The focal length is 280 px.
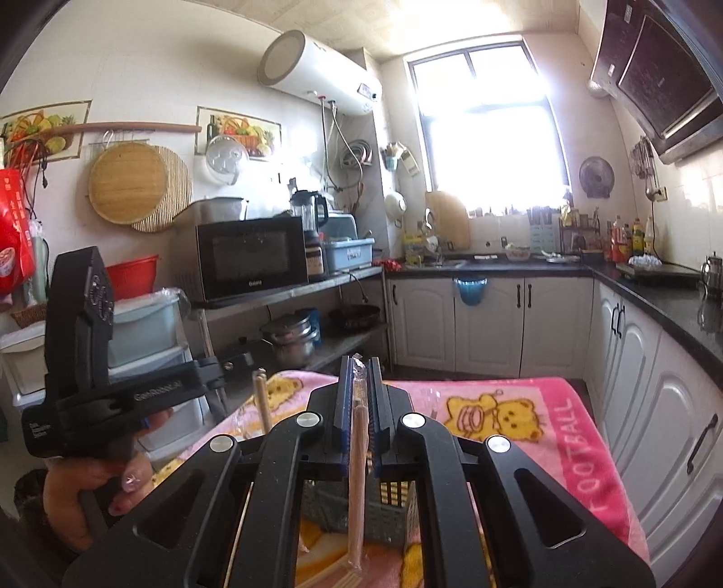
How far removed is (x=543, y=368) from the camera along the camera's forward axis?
4.226 feet

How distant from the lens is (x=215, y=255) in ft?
2.687

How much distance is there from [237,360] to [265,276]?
0.816 metres

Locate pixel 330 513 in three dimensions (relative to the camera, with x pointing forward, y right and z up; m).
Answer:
(0.264, -0.036, -0.265)

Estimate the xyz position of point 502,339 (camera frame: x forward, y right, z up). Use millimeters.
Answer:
(1402, 804, -234)

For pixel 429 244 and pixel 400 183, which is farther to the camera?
pixel 400 183

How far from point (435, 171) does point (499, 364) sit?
5.060ft

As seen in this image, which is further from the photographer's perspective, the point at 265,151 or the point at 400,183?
the point at 400,183

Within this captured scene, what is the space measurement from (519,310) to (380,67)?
2.375 metres

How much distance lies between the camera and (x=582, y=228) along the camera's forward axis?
52.86 inches

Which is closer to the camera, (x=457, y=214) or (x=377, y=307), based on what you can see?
(x=377, y=307)

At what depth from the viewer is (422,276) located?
5.246 ft

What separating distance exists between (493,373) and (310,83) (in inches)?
80.16

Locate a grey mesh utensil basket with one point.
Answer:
[383,511]

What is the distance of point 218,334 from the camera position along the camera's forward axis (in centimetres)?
118.0

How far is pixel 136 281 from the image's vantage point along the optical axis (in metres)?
0.638

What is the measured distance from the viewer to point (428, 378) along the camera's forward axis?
5.402 feet

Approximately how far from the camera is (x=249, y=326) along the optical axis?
1.332 metres
